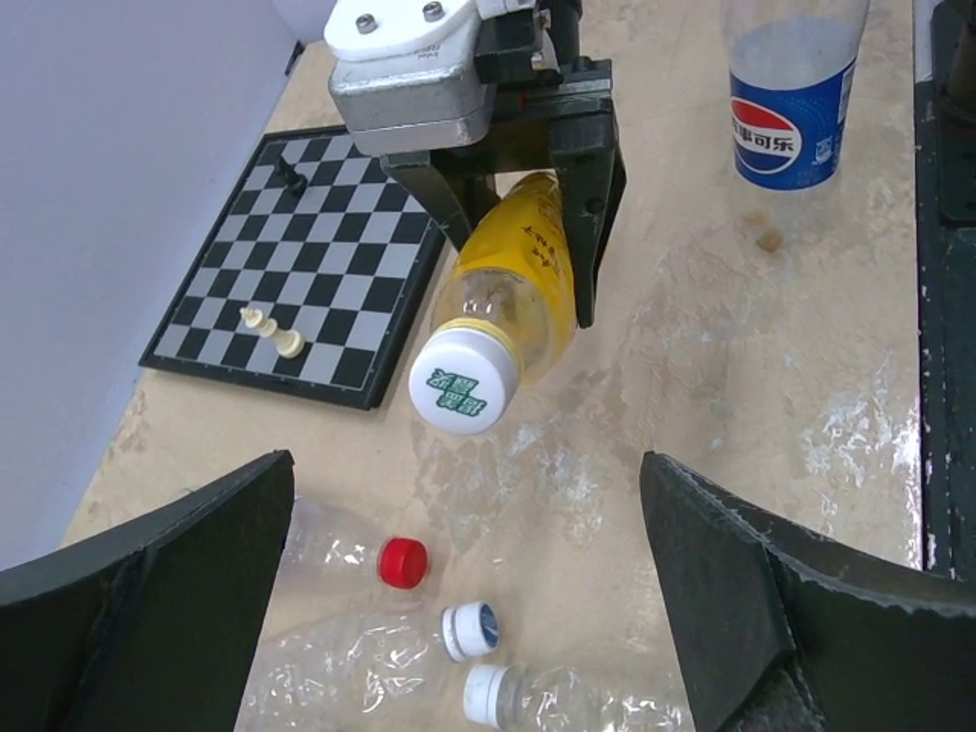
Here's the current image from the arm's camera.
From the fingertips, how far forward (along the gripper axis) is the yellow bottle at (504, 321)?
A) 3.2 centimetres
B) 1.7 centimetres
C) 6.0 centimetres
C) 6.0 centimetres
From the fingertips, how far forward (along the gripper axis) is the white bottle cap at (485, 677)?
1.0 centimetres.
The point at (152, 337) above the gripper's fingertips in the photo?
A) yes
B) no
A) yes
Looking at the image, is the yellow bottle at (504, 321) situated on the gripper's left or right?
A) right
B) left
A) right
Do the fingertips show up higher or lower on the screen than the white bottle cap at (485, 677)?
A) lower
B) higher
B) higher
